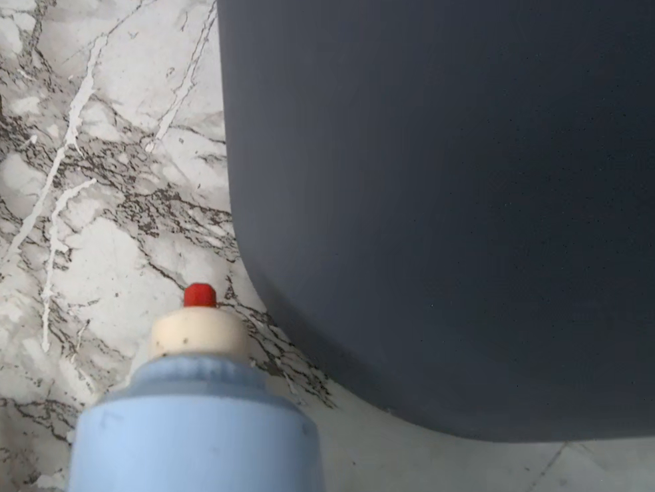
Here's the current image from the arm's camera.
Which is nearer in depth, the spot at pixel (144,417) or the spot at pixel (198,150)? The spot at pixel (144,417)
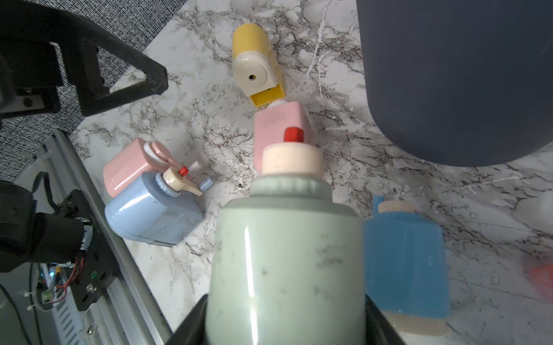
Which is nearer in depth, the spot at pixel (408,166) or the spot at pixel (509,278)? The spot at pixel (509,278)
